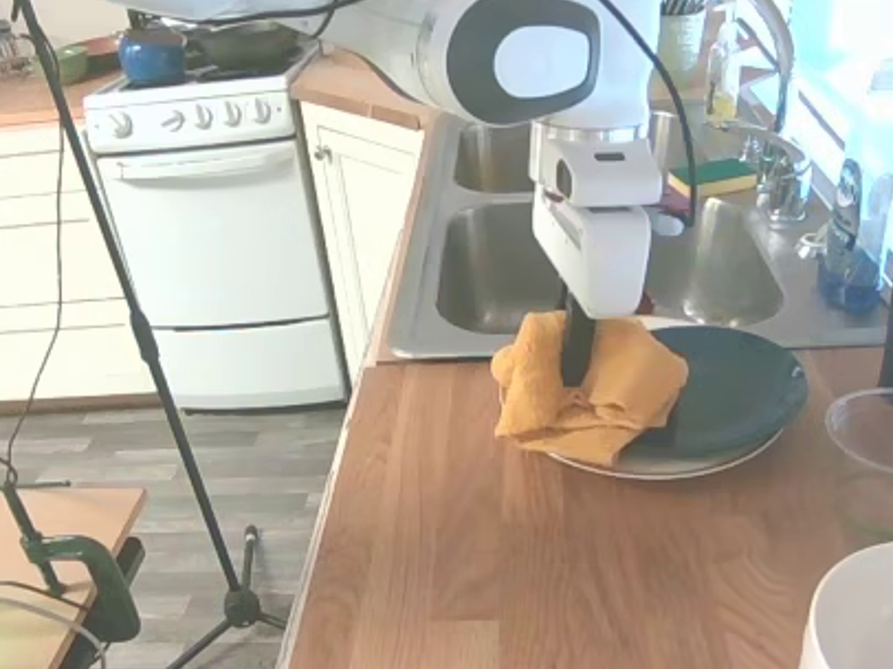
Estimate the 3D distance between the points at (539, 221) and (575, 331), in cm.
11.5
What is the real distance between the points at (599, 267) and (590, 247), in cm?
1.5
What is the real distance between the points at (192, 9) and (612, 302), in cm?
33.1
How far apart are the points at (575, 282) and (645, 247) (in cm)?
6.9
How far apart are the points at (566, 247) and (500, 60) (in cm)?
17.5
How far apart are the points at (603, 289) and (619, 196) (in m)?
0.06
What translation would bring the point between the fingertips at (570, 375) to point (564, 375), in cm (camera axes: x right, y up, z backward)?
-0.8, 0.0, 1.3
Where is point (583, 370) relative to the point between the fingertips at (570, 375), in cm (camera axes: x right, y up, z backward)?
0.9, 0.4, 1.4
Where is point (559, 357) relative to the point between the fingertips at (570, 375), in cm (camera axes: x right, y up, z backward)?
-1.0, 1.5, 0.6
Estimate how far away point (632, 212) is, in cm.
60.1
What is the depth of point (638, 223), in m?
0.60
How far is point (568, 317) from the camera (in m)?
0.70
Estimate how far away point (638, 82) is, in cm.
61.0
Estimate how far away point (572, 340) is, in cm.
71.3
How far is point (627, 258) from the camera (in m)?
0.60
